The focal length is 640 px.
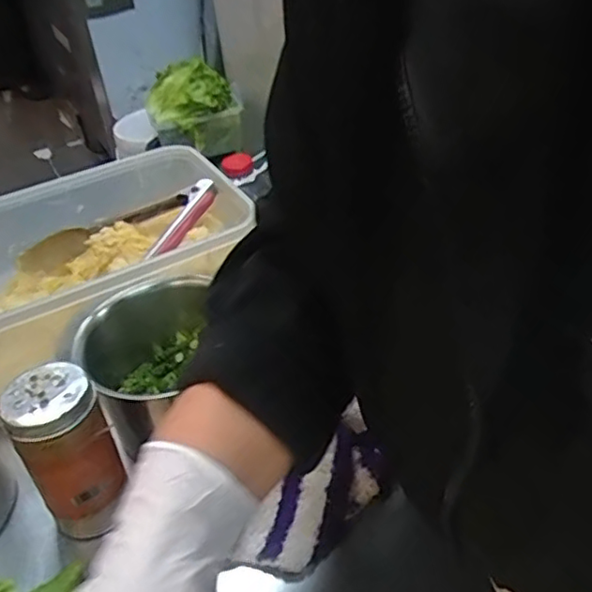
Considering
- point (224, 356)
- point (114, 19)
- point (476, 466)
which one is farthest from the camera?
point (114, 19)

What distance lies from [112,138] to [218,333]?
1892 millimetres

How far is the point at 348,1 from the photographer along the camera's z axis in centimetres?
28.8

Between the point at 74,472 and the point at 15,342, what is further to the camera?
the point at 15,342

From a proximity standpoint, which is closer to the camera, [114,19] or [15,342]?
[15,342]

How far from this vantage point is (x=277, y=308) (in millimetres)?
328

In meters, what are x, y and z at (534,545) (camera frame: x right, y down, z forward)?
(0.075, 0.078, 0.203)

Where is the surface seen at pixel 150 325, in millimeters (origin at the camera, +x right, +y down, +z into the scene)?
(-127, 25, 556)

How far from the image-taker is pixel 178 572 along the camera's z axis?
0.26 metres

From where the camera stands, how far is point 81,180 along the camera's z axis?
25.99 inches

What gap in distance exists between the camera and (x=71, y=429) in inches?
15.84

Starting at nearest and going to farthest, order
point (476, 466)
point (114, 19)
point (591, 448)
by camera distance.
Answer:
point (591, 448) → point (476, 466) → point (114, 19)

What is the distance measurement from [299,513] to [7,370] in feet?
0.90

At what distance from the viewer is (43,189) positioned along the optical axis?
0.65 m

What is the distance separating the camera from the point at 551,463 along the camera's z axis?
0.18 m

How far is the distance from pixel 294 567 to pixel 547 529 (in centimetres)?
26.8

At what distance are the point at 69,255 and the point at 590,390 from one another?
58.4cm

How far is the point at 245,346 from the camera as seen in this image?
326 millimetres

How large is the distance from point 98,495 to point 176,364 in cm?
13.9

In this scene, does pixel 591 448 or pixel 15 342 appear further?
pixel 15 342

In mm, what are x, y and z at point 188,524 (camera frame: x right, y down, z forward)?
(-46, 97, 275)

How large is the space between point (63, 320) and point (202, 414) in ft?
0.95

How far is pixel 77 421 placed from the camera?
40.4cm
